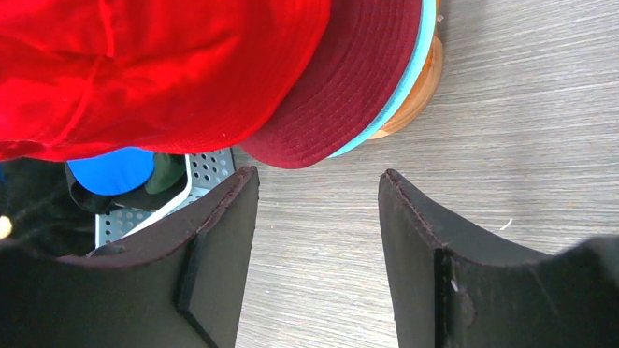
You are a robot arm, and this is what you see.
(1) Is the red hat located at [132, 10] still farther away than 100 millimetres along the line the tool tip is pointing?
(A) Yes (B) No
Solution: B
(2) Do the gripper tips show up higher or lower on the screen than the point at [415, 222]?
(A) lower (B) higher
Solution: B
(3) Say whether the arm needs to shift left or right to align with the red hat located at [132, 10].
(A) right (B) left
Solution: B
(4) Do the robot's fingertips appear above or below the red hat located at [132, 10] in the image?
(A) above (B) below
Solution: B
